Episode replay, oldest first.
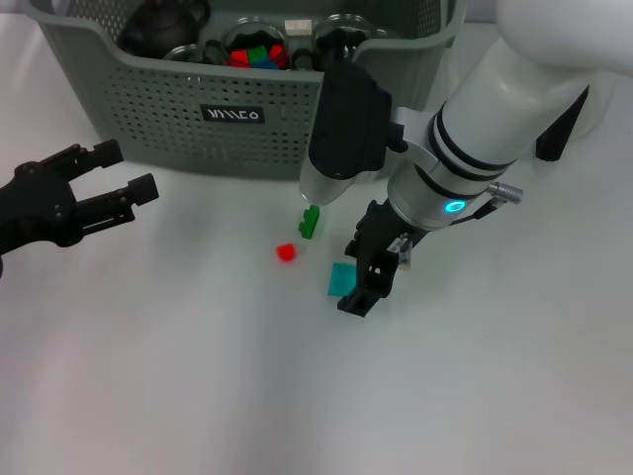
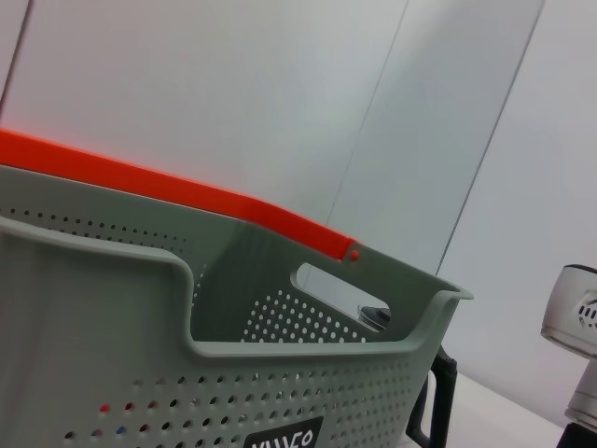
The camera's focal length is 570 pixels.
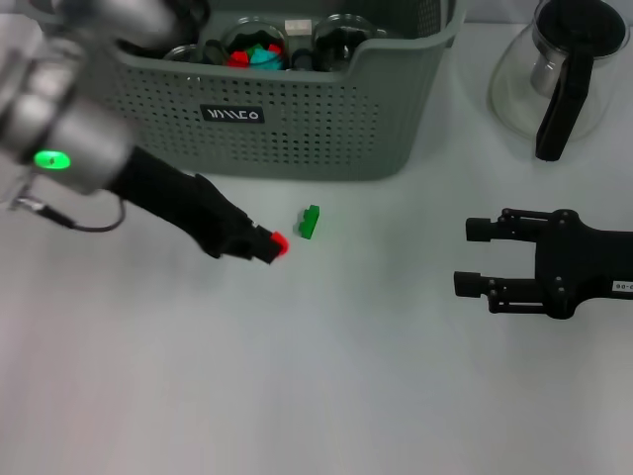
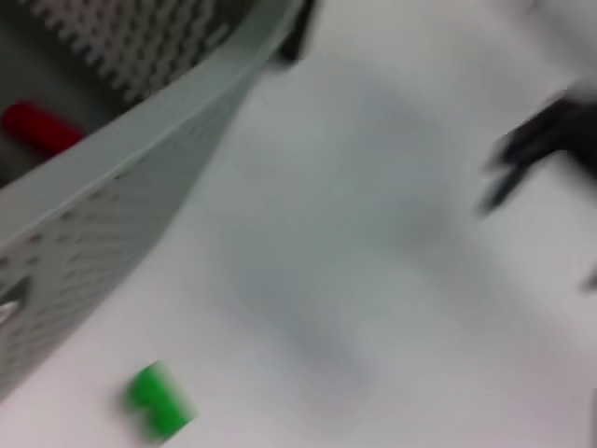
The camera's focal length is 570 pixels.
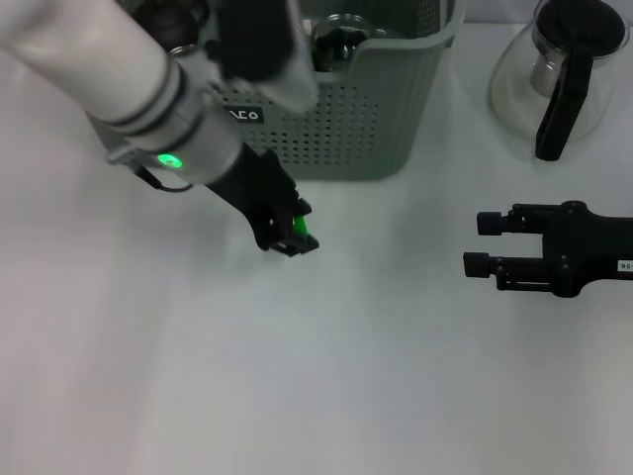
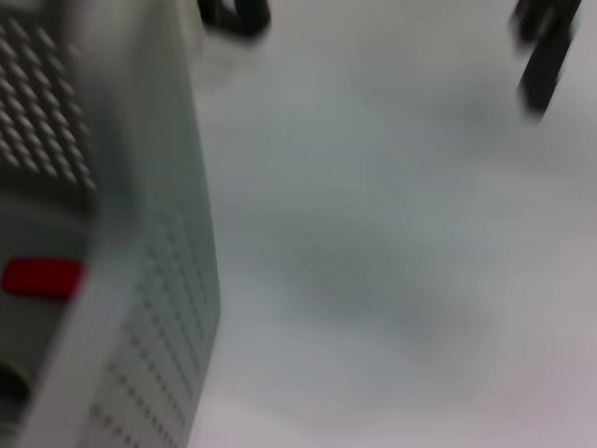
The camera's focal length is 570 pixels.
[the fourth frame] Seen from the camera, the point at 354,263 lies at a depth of 38.8 cm.
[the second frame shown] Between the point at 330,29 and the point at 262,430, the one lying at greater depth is the point at 330,29.
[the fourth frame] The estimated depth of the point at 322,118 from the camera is 46.0 cm.
